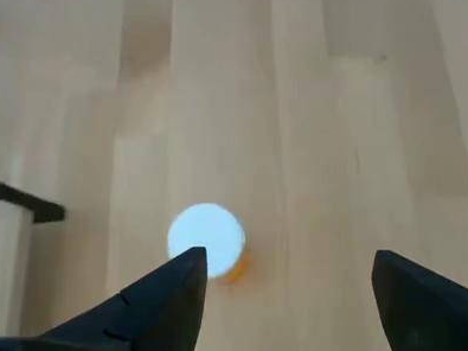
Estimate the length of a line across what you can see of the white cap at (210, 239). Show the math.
Actual size ≈ 4.4 cm
Edge pixels: (174, 220), (239, 255)
Apparent size = √((239 - 174)² + (255 - 220)²) = 74 px
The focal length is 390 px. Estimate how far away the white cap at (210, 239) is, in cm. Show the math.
Distance from the camera = focal length · actual size / apparent size = 390 · 4.4 / 74 = 23.2 cm
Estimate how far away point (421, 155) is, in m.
0.30
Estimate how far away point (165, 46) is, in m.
0.35
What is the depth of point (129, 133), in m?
0.33
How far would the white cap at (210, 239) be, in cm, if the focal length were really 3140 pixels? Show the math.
Distance from the camera = focal length · actual size / apparent size = 3140 · 4.4 / 74 = 186.7 cm
